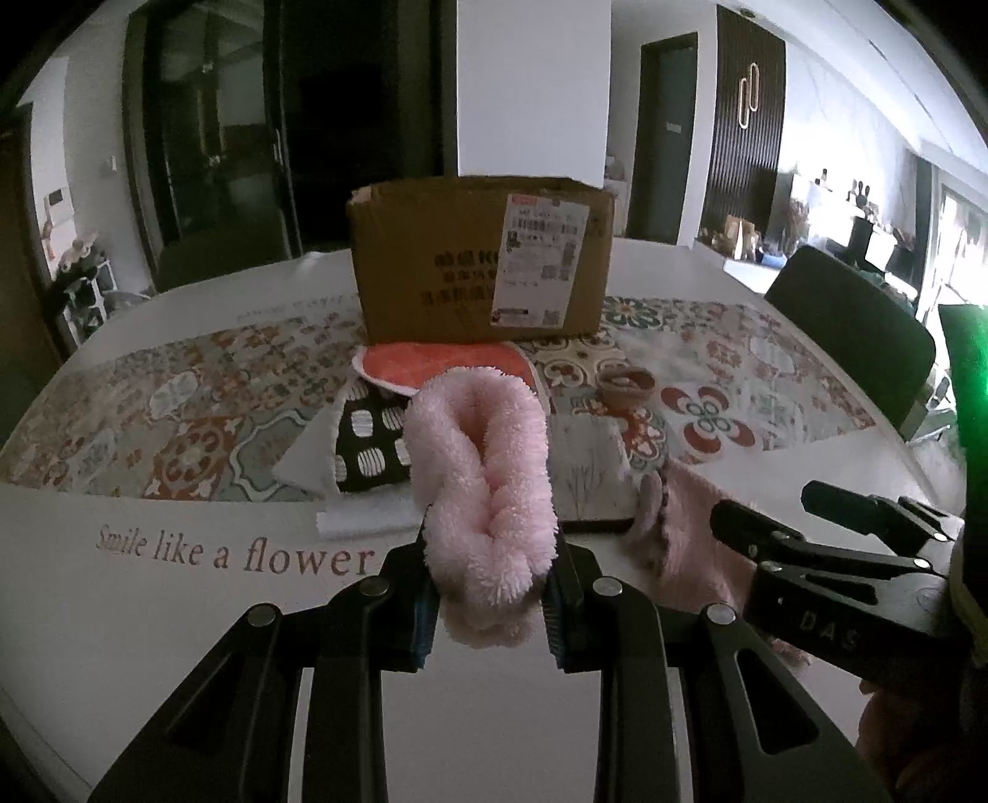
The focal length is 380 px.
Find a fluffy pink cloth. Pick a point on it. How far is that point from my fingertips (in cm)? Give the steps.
Where the fingertips would meet: pixel (489, 519), depth ~ 13.1 cm
Fluffy pink cloth: pixel (475, 425), depth ~ 12.1 cm
Forward = object depth - fingertip depth = 12.1 - 13.1 = -1.0 cm
Right of the fingertips ~ -0.4 cm
Down from the fingertips ~ -3.3 cm
Straight-line distance = sqrt(forward**2 + right**2 + down**2) = sqrt((-1.0)**2 + (-0.4)**2 + (-3.3)**2) = 3.5 cm
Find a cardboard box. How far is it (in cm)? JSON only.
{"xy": [440, 249], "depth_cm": 29.7}
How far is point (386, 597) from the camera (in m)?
0.072
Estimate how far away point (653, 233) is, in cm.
300.0
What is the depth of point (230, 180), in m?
1.158
